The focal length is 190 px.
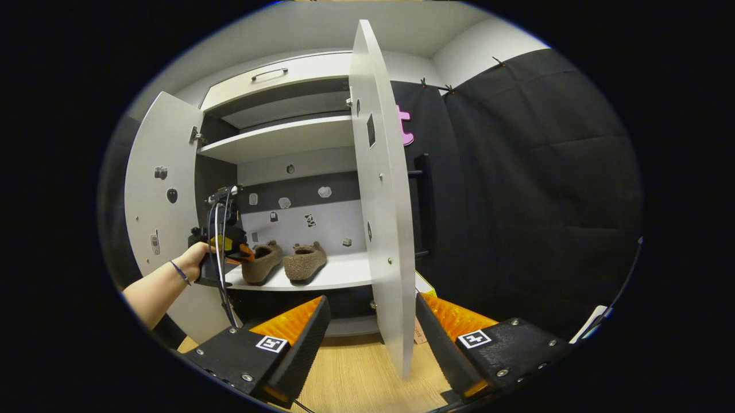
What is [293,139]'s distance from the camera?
505 millimetres

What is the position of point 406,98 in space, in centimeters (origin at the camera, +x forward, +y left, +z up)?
(93.8, -24.2, 80.7)

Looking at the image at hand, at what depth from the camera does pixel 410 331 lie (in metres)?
0.167

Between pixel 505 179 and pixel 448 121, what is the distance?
0.537m

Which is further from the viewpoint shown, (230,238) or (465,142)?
(465,142)

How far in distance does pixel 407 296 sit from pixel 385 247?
0.227ft

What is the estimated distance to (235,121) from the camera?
1.665 feet

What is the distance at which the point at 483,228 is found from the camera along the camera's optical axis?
860mm

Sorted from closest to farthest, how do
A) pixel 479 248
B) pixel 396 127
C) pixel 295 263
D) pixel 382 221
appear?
pixel 396 127 → pixel 382 221 → pixel 295 263 → pixel 479 248

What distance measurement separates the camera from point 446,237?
923 mm

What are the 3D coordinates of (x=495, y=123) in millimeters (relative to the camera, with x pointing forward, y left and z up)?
(702, -681, 532)

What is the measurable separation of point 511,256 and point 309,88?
1172mm

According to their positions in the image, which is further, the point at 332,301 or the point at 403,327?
the point at 332,301

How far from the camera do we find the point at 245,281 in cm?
40.6

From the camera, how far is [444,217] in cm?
92.2

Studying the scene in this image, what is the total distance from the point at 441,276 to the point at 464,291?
0.245 metres

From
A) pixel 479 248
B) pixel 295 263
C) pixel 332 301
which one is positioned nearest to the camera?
pixel 295 263

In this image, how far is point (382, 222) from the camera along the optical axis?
0.668 feet

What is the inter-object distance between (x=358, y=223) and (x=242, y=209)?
19.34 inches

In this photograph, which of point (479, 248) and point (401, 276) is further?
point (479, 248)

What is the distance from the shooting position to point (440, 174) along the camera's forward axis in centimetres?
92.3

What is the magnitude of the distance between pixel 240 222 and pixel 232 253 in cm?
35.7

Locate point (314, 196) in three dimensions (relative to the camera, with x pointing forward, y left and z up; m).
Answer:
(0.675, 0.204, 0.062)
